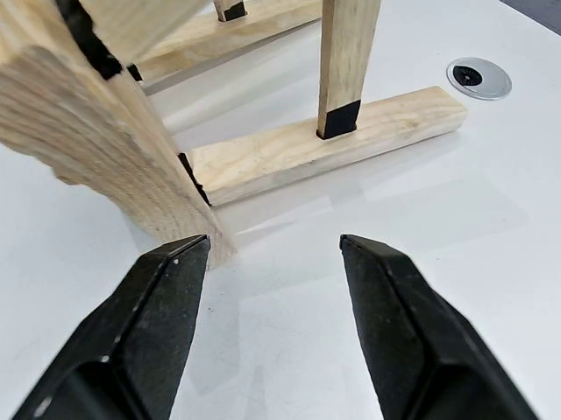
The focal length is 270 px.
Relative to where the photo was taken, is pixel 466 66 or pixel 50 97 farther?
pixel 466 66

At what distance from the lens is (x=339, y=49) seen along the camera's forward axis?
145 mm

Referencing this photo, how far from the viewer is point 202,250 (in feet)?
0.318

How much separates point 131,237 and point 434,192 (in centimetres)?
22.7

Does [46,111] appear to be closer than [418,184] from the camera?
Yes

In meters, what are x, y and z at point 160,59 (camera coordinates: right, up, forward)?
(-0.107, 0.155, 0.245)

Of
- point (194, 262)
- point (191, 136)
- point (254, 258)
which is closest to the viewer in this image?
point (194, 262)

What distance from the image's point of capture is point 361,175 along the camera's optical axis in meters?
0.210

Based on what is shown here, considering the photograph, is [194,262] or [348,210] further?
[348,210]

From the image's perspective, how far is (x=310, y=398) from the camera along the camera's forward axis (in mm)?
144

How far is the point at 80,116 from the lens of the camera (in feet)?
0.251

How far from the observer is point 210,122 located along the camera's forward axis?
0.238m

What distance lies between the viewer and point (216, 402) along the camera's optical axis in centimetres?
14.5

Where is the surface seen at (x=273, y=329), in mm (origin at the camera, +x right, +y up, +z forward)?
(-3, -62, 160)

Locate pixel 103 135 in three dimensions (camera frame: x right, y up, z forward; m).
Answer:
(-0.055, 0.029, 0.084)

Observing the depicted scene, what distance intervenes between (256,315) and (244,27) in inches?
10.44

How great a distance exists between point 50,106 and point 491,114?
30.8 cm

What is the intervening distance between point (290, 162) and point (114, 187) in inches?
4.48

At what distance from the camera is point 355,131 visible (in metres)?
0.199

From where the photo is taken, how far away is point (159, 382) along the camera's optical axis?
0.064 meters

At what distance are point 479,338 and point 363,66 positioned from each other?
156 mm

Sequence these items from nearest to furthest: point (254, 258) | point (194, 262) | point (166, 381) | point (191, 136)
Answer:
point (166, 381)
point (194, 262)
point (254, 258)
point (191, 136)

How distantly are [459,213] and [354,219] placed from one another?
7.7 cm
